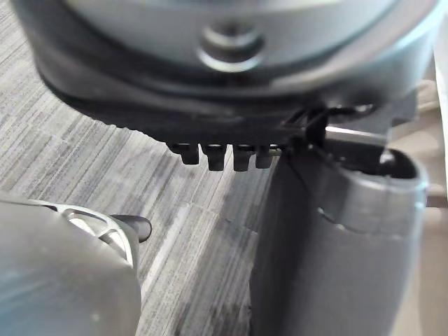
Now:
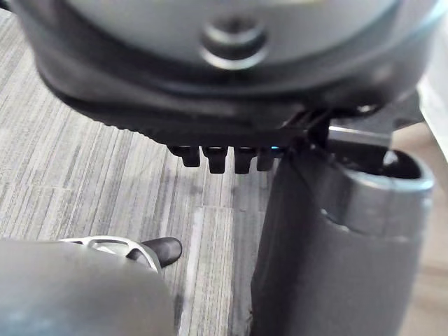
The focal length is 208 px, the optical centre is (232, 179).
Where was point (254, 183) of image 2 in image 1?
[247, 197]
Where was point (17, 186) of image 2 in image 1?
[13, 121]
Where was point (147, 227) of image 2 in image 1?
[130, 205]
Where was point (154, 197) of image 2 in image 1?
[146, 178]
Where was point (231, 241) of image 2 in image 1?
[206, 247]
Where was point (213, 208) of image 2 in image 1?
[201, 208]
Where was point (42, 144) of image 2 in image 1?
hidden
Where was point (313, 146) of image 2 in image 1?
on the gripper
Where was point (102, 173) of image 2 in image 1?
[103, 137]
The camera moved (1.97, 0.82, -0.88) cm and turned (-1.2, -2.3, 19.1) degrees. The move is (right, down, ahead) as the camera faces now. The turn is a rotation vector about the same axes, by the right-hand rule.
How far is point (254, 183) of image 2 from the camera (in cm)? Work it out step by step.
Match in image 1: (247, 197)
Lens distortion: small
Without the rotation = (247, 197) rotated by (1.2, 2.3, -19.1) degrees = (260, 185)
Disparity in x = 260 − 254 = 6 px, too small to triangulate
Depth by eye ≈ 68.0 cm
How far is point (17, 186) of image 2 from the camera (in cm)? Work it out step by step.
Match in image 1: (13, 121)
Lens distortion: small
Without the rotation = (13, 121) rotated by (1.2, 2.3, -19.1) degrees = (22, 190)
Disparity in x = 22 − 17 = 5 px, too small to triangulate
Depth by eye ≈ 56.1 cm
